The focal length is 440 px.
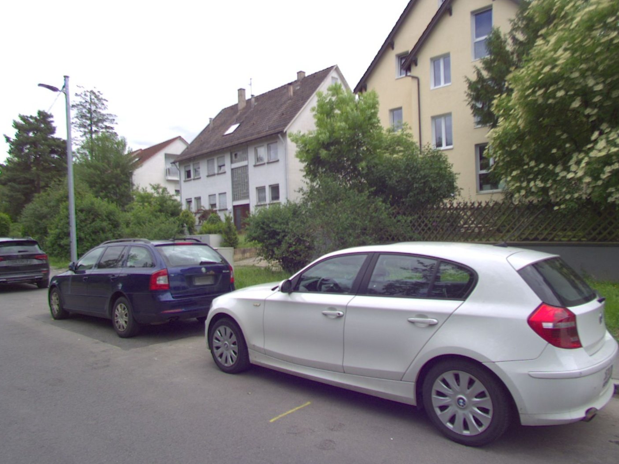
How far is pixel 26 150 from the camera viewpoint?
2125 inches

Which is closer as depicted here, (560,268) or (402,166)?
(560,268)

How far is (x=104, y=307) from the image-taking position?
6.70m

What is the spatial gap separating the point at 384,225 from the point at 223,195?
2346 centimetres

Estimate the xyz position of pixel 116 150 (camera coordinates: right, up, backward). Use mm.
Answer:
(-19612, 8055, -44428)

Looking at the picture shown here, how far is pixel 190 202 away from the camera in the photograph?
37679 mm

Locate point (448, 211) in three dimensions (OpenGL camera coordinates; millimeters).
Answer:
(3786, 533, -12174)

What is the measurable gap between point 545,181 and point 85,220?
20.9 metres

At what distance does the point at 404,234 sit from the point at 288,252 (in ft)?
11.3

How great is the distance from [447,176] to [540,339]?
10.3 meters

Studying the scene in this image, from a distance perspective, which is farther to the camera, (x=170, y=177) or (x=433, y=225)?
(x=170, y=177)

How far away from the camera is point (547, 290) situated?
3.28 metres

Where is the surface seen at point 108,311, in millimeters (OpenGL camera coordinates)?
(-3140, -1204, -6805)

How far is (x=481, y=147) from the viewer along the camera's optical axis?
67.0ft

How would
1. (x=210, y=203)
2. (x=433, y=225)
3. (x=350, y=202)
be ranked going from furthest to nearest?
(x=210, y=203) → (x=350, y=202) → (x=433, y=225)

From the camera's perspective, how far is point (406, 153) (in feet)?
54.4

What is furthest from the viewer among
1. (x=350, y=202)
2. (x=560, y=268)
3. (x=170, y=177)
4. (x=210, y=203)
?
(x=170, y=177)

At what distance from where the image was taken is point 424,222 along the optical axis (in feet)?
40.6

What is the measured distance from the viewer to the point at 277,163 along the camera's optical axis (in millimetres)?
30193

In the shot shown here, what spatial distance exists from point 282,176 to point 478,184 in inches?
519

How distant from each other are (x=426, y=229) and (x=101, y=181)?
1520 inches

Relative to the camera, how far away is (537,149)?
9583mm

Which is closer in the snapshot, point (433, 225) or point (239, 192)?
point (433, 225)
